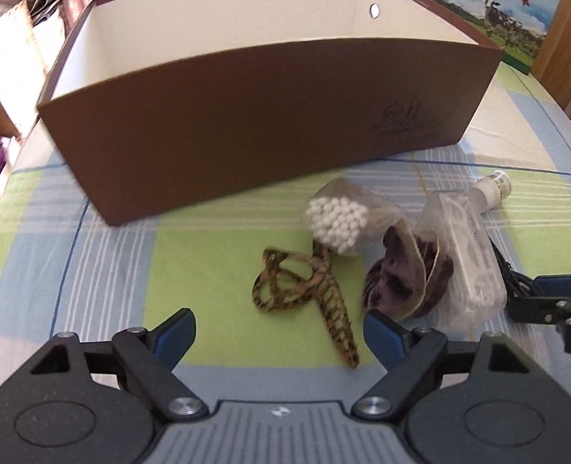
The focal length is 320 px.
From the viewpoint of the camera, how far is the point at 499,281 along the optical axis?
0.152 meters

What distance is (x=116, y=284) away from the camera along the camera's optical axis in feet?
0.657

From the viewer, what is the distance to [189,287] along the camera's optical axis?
0.203m

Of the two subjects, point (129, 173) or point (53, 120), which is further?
point (129, 173)

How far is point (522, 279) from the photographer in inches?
7.45

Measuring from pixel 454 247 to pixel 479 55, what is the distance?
0.164 m

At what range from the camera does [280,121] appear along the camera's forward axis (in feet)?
0.652

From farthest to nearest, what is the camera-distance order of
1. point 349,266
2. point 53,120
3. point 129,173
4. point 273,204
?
point 273,204 > point 349,266 > point 129,173 > point 53,120

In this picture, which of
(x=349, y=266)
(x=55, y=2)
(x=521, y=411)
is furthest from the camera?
(x=55, y=2)

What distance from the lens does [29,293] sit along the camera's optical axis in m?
0.188

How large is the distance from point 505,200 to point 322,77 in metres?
0.220

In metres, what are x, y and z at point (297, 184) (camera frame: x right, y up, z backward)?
(0.010, 0.038, -0.256)

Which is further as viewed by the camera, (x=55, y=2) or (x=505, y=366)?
(x=55, y=2)

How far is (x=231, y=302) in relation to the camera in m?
0.199

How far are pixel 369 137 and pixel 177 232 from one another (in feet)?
0.544

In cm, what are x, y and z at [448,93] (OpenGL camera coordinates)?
(13.6, 11.5, -22.5)

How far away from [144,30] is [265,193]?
265 mm

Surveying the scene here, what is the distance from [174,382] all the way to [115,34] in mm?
389

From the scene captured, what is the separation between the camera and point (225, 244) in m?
0.223

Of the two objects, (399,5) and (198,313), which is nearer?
(198,313)

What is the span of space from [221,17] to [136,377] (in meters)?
0.400

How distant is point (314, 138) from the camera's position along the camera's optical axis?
22.3cm

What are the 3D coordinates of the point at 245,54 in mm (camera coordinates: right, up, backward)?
(-20, 92, -148)
